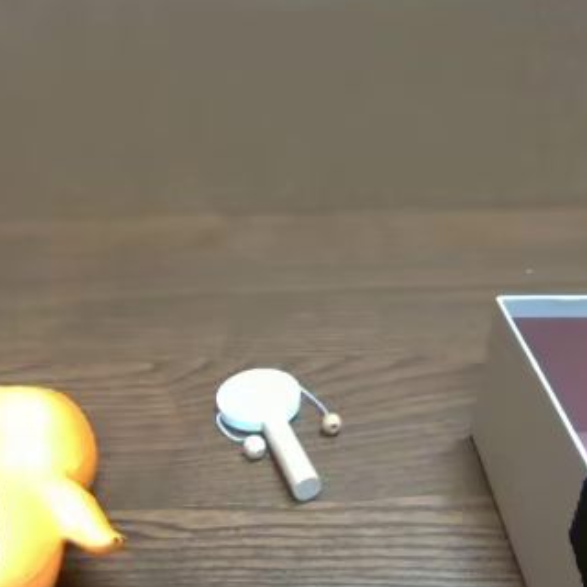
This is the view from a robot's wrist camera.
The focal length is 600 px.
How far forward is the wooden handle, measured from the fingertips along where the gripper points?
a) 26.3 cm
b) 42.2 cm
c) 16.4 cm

c

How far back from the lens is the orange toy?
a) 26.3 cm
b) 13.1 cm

a

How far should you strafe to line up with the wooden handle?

right: 0.1 cm

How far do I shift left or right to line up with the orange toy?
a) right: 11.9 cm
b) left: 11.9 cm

b

